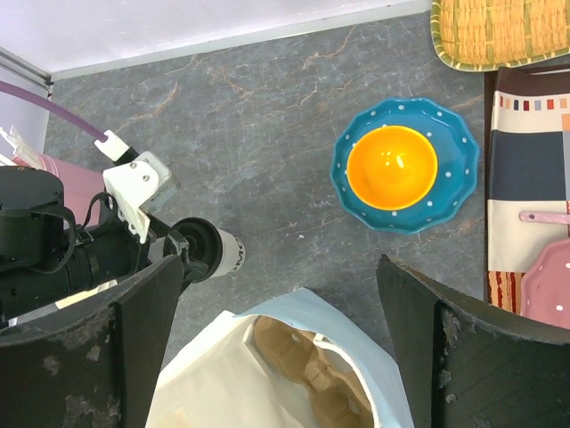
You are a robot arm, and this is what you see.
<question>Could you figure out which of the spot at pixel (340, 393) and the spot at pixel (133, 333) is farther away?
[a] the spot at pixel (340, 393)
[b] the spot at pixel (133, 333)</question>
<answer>a</answer>
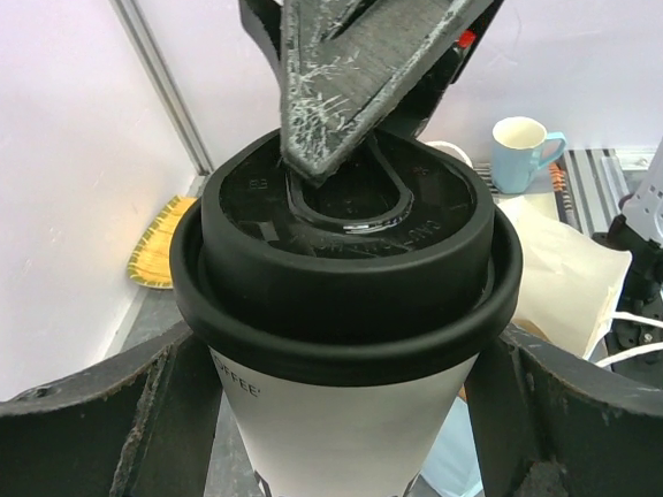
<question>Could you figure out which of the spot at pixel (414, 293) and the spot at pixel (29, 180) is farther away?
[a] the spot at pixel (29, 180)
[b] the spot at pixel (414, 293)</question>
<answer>a</answer>
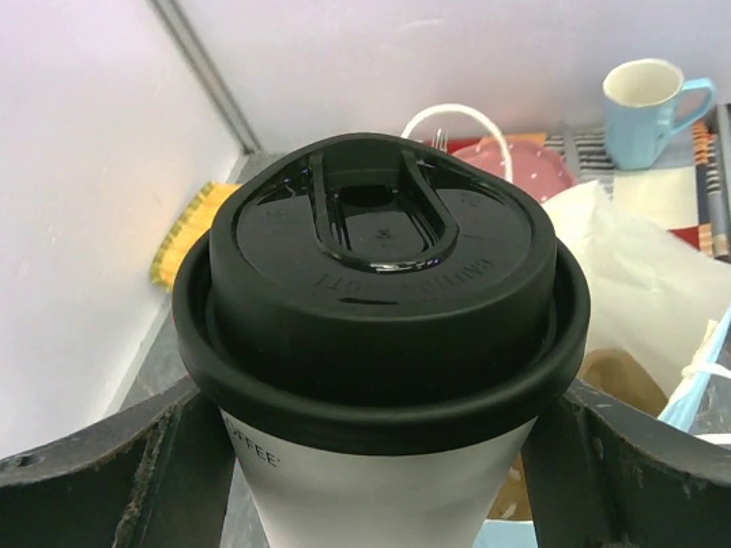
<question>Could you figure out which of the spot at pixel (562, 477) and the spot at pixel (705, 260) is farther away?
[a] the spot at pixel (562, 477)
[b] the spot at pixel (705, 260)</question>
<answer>b</answer>
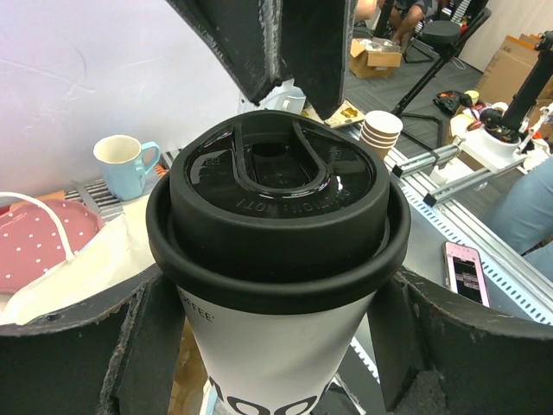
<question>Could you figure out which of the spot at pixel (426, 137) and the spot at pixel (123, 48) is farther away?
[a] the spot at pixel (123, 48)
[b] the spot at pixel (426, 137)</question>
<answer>b</answer>
